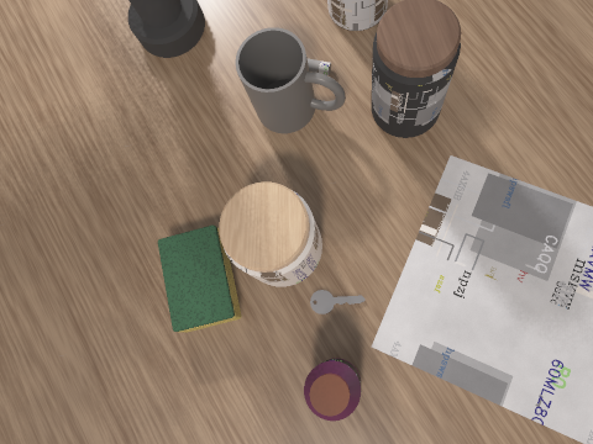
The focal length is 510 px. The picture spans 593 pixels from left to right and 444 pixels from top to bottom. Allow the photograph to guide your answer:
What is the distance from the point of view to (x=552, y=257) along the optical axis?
1.581 ft

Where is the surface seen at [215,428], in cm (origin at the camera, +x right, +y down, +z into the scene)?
(-7.8, 19.9, 48.7)

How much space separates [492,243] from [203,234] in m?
0.28

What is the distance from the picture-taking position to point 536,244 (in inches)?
19.15

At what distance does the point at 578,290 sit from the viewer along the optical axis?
0.47 metres

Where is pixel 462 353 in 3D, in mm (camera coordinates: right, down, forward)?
(156, 124, 473)

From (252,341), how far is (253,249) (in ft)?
0.43

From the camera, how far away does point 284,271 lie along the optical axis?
1.391 feet

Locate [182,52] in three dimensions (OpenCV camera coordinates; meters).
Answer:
(-0.130, -0.193, 0.577)

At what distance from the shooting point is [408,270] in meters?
0.50

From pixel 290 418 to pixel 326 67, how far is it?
1.183 feet

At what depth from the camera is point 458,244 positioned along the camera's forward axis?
496mm

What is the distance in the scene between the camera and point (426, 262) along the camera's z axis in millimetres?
496

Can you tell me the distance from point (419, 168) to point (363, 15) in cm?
17.2

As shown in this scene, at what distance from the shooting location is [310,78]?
1.533ft

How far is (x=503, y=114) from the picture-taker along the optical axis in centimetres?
52.0

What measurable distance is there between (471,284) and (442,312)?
0.04 metres
